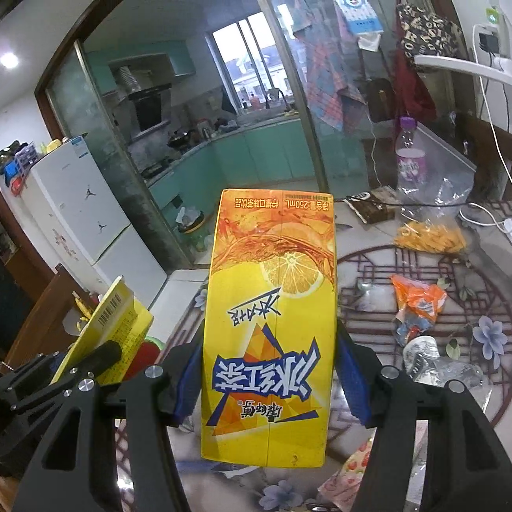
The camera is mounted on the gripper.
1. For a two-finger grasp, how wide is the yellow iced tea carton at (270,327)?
about 5.5 cm
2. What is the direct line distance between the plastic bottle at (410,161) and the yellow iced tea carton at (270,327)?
about 45.1 cm
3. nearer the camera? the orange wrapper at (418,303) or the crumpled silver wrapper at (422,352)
the crumpled silver wrapper
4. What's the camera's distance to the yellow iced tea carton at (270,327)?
about 9.7 cm
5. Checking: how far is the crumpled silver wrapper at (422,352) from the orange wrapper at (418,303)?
about 7.4 cm
